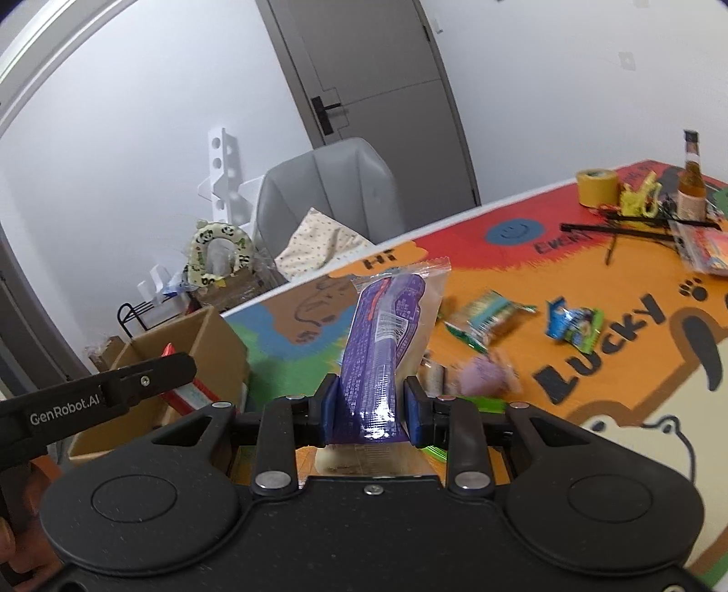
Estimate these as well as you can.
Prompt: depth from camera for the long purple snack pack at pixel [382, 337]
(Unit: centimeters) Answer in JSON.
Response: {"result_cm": 14.0}

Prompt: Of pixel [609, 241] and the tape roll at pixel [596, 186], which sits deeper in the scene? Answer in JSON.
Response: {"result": "tape roll at pixel [596, 186]"}

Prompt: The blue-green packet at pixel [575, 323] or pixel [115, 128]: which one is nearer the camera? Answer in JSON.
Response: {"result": "blue-green packet at pixel [575, 323]"}

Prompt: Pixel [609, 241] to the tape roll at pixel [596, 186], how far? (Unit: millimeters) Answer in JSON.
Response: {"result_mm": 126}

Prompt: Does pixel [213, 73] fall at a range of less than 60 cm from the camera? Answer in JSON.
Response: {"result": false}

